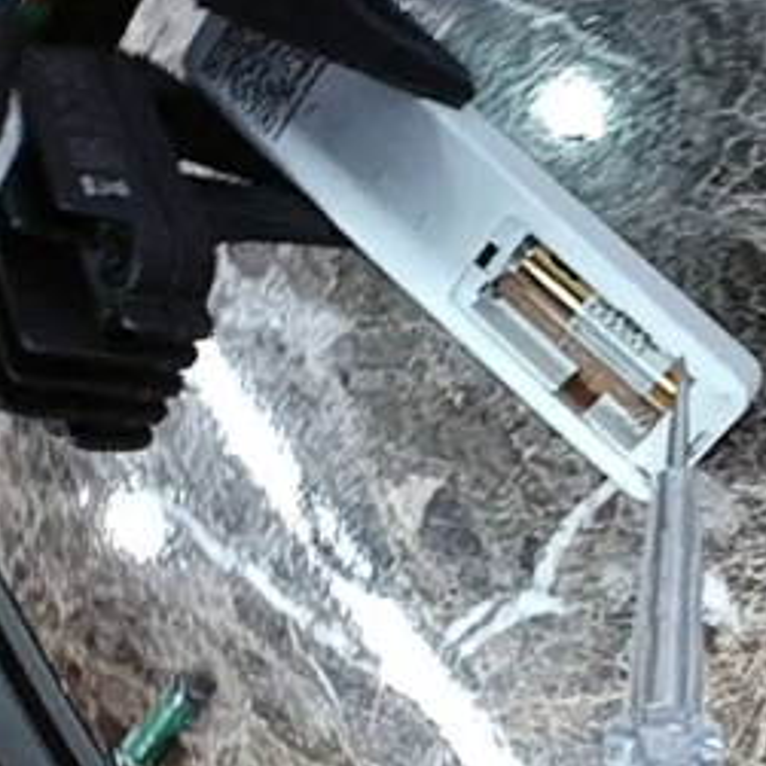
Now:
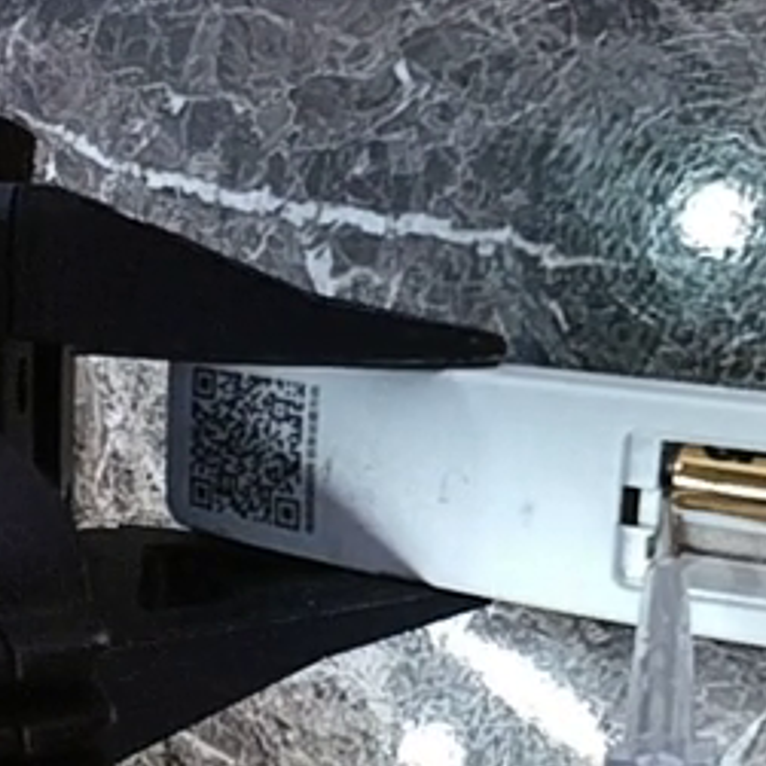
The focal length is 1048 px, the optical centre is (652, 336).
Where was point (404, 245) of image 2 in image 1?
out of view
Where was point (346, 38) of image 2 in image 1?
out of view
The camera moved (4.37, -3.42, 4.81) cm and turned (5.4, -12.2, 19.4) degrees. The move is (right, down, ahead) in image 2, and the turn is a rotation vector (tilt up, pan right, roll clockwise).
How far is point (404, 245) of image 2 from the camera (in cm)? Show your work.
In image 1: out of view, so can't triangulate
Depth by eye ≈ 24.9 cm
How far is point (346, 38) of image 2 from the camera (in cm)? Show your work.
In image 1: out of view, so can't triangulate
Depth by eye ≈ 27.2 cm
